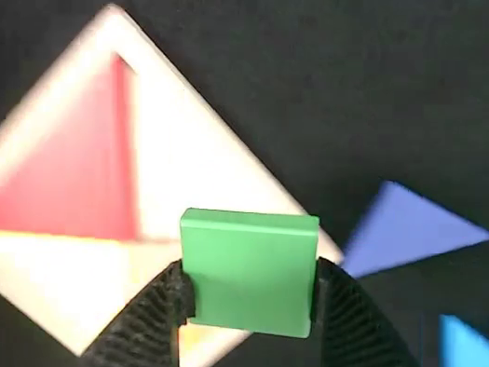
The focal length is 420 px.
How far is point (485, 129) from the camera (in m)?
0.17
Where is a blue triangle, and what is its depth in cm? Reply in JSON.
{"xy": [405, 228], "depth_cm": 17.8}
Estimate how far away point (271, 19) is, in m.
0.16
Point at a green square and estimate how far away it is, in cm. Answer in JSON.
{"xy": [248, 261], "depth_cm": 11.8}
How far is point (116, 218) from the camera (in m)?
0.18
